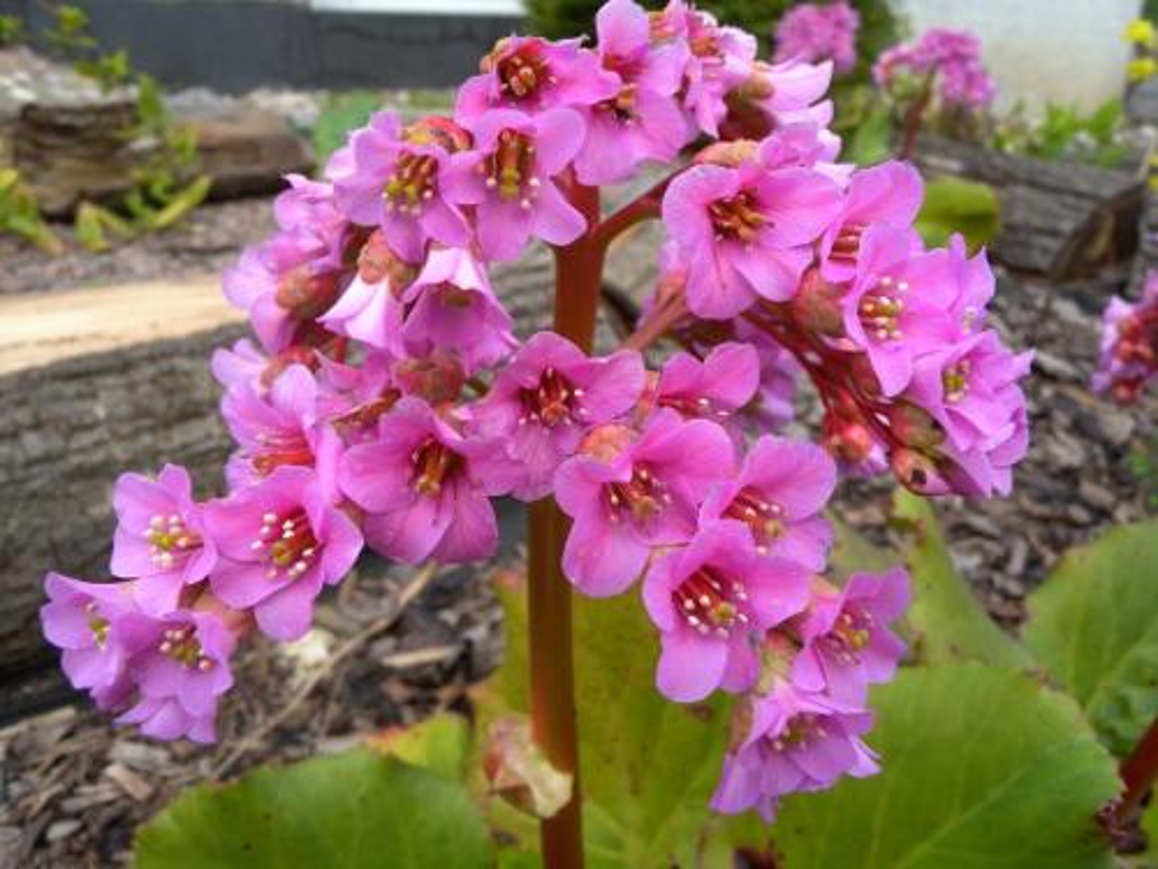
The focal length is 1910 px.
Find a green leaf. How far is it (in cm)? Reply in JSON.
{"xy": [946, 599], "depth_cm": 46.8}
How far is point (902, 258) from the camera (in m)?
0.36
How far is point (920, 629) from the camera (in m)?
0.46
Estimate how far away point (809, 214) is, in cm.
35.8
